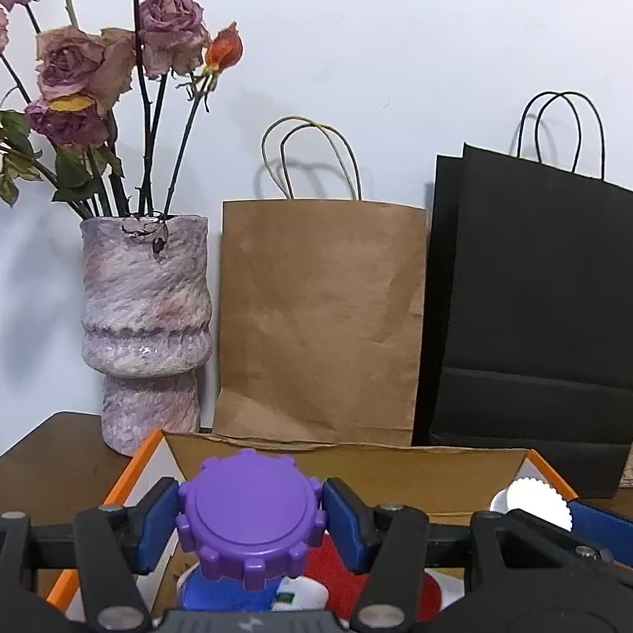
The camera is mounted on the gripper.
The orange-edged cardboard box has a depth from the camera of 0.292 m.
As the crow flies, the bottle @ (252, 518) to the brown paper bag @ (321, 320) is 0.303 m.
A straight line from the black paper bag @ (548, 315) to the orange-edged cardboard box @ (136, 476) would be 0.371 m long.
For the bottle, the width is 0.047 m.
